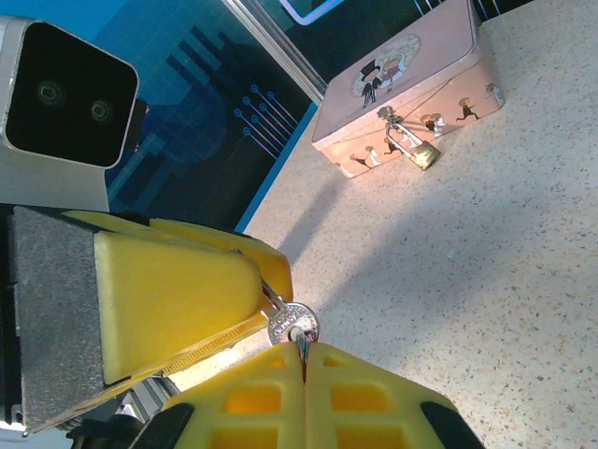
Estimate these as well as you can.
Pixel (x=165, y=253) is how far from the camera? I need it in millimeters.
Roughly 86 mm from the viewpoint.
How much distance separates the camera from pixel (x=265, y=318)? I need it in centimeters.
I'd say 10.6 cm.
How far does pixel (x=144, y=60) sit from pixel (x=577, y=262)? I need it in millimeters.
approx 745 mm
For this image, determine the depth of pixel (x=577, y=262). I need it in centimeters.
Roughly 28.2 cm from the viewpoint.
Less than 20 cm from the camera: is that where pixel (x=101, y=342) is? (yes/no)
yes
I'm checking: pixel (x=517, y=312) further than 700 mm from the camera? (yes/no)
no
